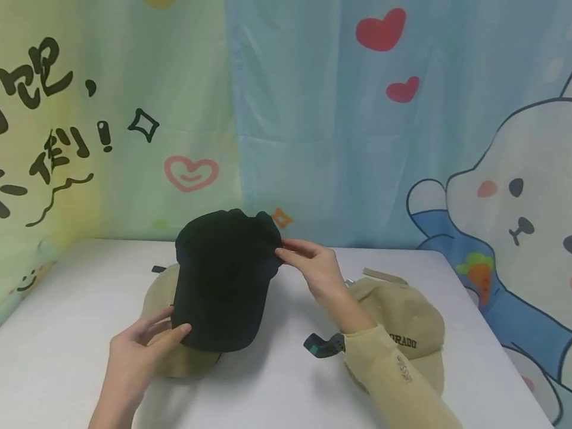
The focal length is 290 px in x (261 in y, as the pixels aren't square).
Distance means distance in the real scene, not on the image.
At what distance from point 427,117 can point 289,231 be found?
0.402m

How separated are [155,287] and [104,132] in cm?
36.2

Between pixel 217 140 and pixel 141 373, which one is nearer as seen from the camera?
pixel 141 373

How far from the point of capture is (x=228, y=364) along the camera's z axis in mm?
525

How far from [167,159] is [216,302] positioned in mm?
380

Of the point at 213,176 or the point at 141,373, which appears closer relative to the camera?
the point at 141,373

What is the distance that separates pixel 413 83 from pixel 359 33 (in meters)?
0.142

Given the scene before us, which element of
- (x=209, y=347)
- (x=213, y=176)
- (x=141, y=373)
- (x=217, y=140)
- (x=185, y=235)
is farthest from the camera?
(x=213, y=176)

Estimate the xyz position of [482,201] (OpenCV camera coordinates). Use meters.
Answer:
(0.402, -0.030, 0.633)

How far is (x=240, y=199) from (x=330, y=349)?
41.9 centimetres

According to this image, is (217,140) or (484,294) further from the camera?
(484,294)

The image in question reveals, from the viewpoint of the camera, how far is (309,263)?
470 millimetres

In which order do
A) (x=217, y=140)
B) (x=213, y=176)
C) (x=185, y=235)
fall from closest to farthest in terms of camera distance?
1. (x=185, y=235)
2. (x=217, y=140)
3. (x=213, y=176)

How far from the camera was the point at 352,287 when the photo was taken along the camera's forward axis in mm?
652

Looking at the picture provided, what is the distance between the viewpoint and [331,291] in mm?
444

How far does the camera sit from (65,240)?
2.242ft

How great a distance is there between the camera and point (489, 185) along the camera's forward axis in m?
0.622

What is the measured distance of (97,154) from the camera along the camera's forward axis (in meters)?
0.610

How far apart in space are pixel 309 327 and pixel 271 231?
24.5 cm

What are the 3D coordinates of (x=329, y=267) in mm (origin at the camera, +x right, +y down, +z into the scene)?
(68, 93, 469)

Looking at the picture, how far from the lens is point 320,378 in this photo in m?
0.526

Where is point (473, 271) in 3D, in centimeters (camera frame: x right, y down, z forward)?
(45.1, 15.4, 74.2)

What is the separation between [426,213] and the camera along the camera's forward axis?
0.748 meters
